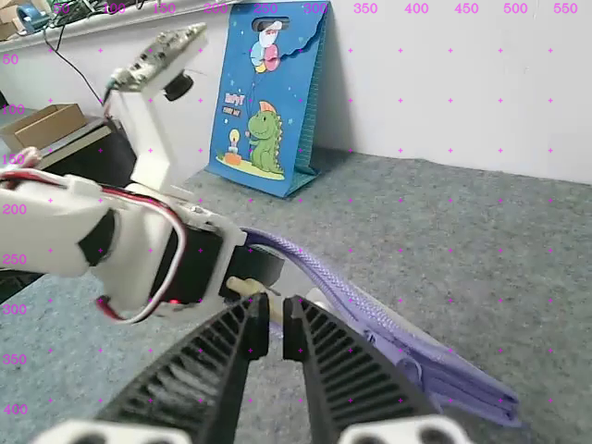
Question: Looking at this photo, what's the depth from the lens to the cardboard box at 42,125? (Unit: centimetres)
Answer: approx. 109.2 cm

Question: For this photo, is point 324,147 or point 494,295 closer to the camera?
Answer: point 494,295

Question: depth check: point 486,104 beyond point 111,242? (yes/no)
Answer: yes

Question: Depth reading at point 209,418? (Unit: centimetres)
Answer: approx. 7.9 cm

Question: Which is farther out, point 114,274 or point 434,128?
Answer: point 434,128

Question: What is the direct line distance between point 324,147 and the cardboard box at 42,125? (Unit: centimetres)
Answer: approx. 83.2 cm

